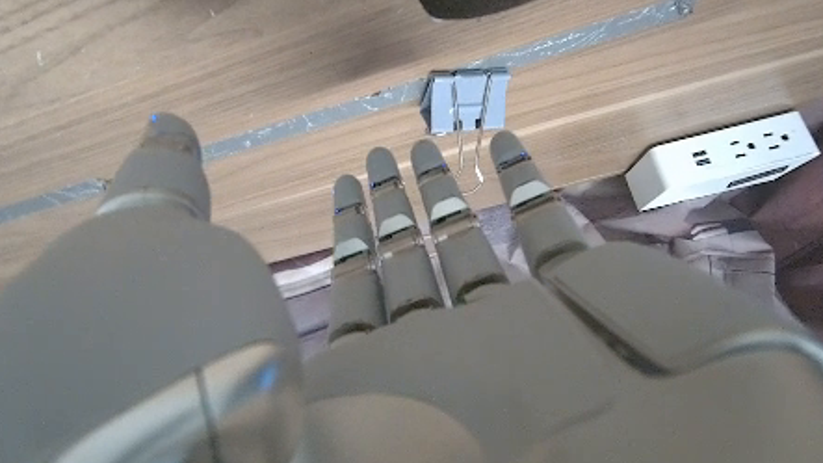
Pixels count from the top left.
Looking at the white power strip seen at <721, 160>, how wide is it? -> 5.6 cm
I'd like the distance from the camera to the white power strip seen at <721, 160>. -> 40.1 cm
